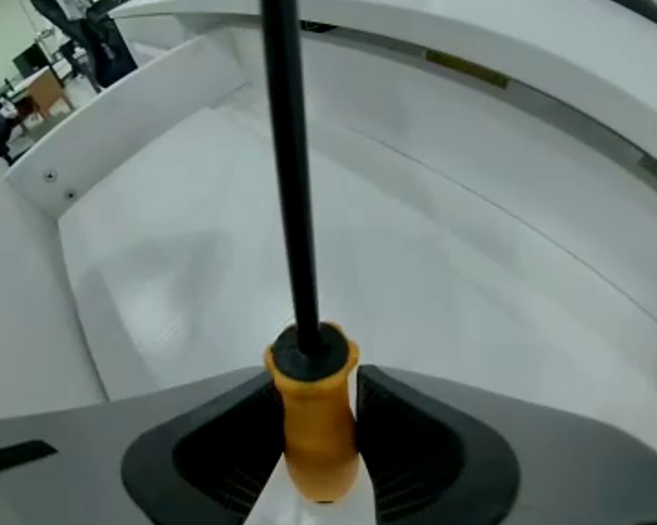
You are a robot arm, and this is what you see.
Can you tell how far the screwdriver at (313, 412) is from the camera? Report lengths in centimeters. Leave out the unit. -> 9.3
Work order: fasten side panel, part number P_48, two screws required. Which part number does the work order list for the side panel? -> The work order lists part number P_48.
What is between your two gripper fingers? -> The screwdriver's handle
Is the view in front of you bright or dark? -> The view is brightly lit, with soft shadows on the white surfaces.
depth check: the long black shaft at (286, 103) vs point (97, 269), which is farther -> point (97, 269)
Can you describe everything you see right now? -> My two black-padded fingers are around the orange-yellow handle of a screwdriver, whose long black shaft points away from me. Behind it are smooth white panels that form a bin-like or enclosed space. In the top left corner, part of a room with dark items and some furniture is visible.
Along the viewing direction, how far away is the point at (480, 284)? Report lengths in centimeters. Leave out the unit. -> 14.2
